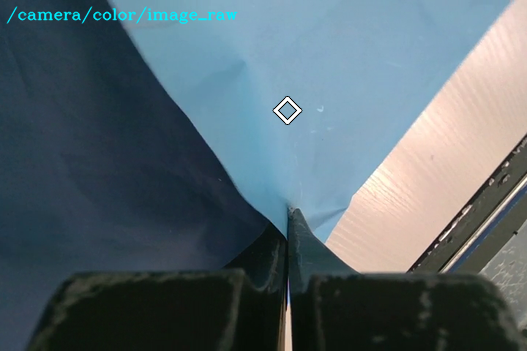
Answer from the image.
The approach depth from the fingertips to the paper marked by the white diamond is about 3 centimetres.
